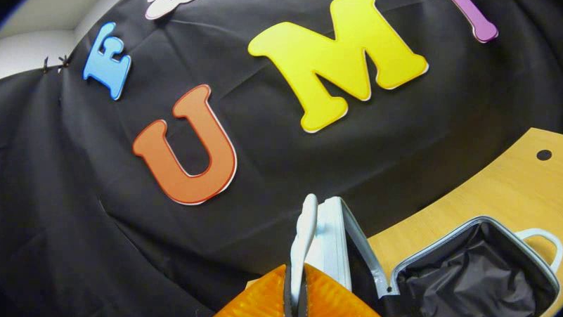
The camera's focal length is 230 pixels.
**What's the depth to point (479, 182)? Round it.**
about 43 cm

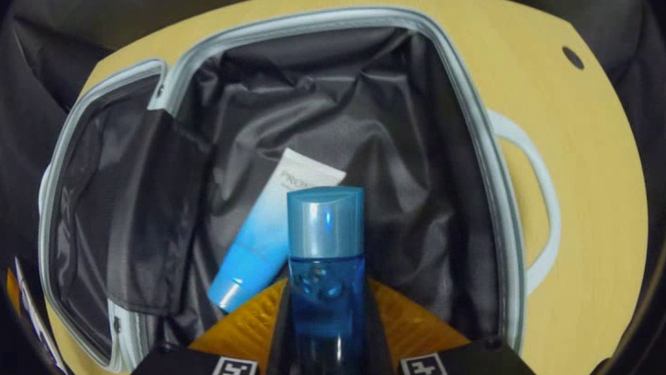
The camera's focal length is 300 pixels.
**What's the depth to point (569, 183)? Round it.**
about 23 cm

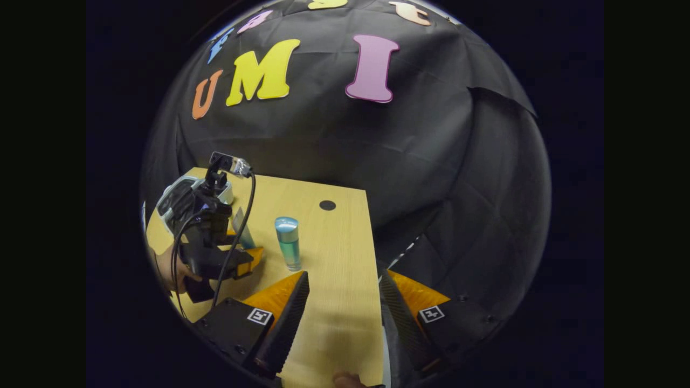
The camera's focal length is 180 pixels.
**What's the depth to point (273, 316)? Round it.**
about 7 cm

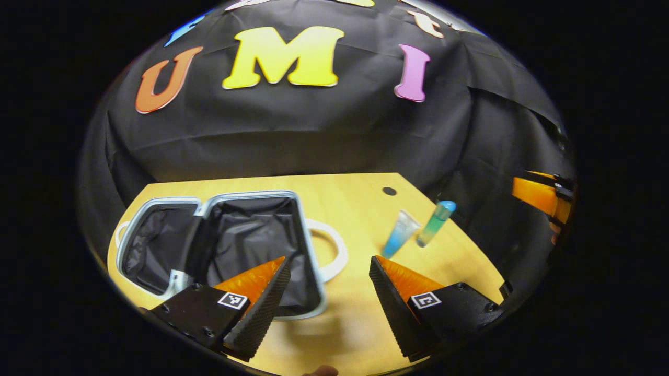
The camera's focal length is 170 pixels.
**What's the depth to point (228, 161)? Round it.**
about 47 cm

